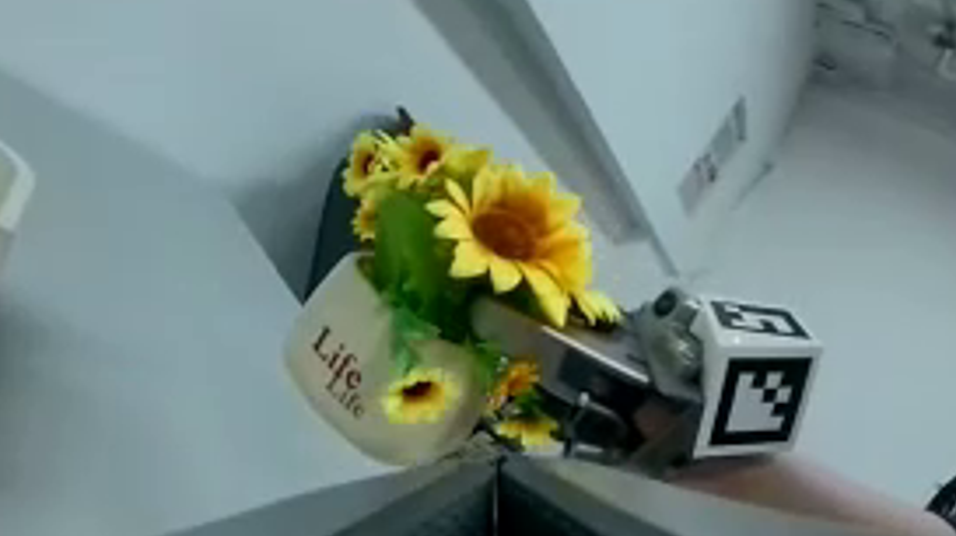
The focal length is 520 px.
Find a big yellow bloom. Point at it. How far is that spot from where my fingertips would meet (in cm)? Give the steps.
Where the fingertips would meet: at (530, 456), depth ≈ 11.0 cm
Big yellow bloom: at (513, 229), depth ≈ 25.8 cm
Forward = object depth - fingertip depth = 25.8 - 11.0 = 14.8 cm
Right of the fingertips ≈ 0.1 cm
Down from the fingertips ≈ -4.6 cm
Distance = √(forward² + right² + down²) = √(14.8² + 0.1² + (-4.6)²) = 15.5 cm
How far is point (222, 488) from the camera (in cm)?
34.5
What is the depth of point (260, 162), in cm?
101.6
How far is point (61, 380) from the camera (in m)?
0.310
